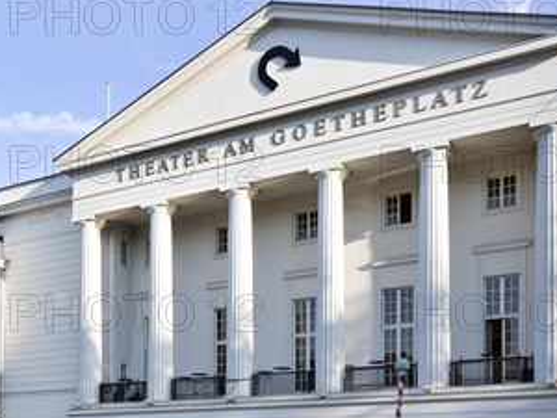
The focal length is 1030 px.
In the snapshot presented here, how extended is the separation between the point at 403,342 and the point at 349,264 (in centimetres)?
335

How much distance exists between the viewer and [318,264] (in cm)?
3460

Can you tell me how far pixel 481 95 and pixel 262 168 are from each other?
8.10 m

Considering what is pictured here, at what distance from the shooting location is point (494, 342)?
32724mm

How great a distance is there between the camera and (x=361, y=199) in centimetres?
3612

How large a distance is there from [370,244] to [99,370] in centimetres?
1172

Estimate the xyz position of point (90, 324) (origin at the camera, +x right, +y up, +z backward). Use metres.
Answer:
(-7.29, -4.46, -39.37)

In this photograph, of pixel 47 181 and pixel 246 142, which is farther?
pixel 47 181

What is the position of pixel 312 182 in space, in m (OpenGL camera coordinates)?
(1.19, 0.91, -36.21)

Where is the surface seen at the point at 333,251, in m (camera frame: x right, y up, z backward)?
(1.78, -1.40, -34.05)

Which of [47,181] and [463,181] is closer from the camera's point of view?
[463,181]

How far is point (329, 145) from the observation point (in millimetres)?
34216

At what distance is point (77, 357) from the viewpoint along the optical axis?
4148cm

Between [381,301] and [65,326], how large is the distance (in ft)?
47.0

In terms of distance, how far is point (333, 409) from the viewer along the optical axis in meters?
32.9

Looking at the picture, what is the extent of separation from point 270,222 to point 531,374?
462 inches

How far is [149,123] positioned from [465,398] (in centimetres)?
1605

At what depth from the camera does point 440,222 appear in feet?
105

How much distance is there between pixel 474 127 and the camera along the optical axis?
31.4 m

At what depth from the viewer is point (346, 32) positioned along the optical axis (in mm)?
34634

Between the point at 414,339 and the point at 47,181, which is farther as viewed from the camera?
the point at 47,181
